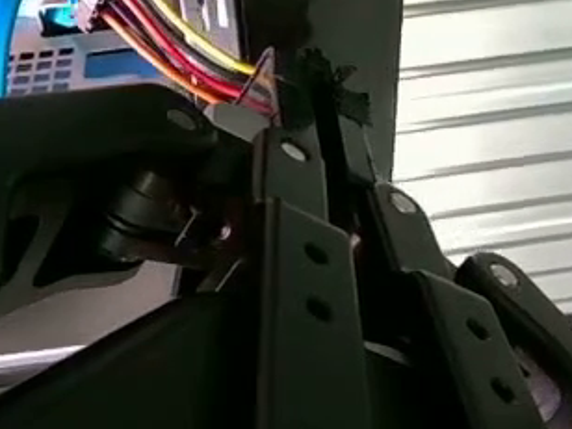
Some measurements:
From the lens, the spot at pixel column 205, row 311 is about 8.7 cm away.
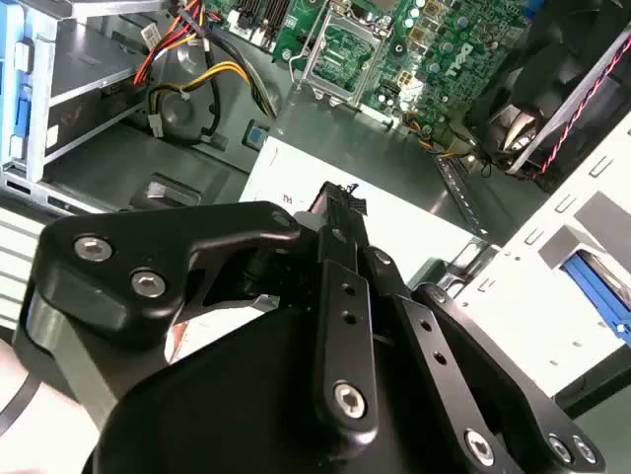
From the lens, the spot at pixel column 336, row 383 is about 6.6 cm away.
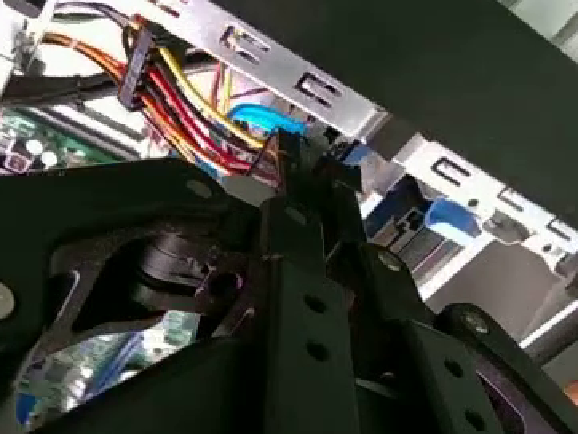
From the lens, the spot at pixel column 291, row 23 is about 14.5 cm away.
